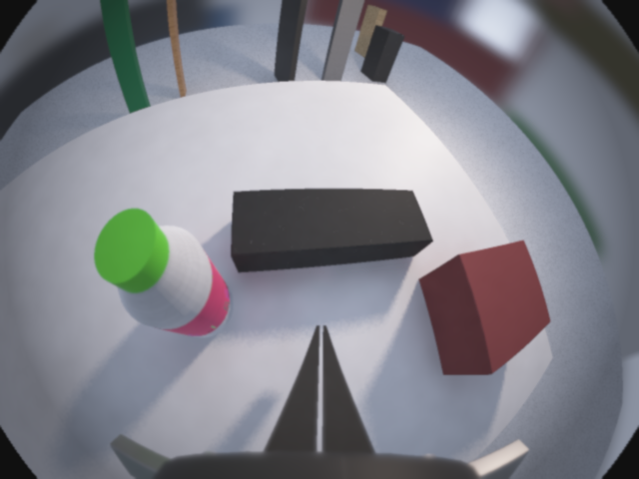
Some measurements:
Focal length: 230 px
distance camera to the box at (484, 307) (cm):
13
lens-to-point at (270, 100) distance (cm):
28
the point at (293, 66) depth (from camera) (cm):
116
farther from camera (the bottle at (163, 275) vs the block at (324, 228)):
block
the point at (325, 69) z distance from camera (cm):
148
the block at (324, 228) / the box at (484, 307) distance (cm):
13
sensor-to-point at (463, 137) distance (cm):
165
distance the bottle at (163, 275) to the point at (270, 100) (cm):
30
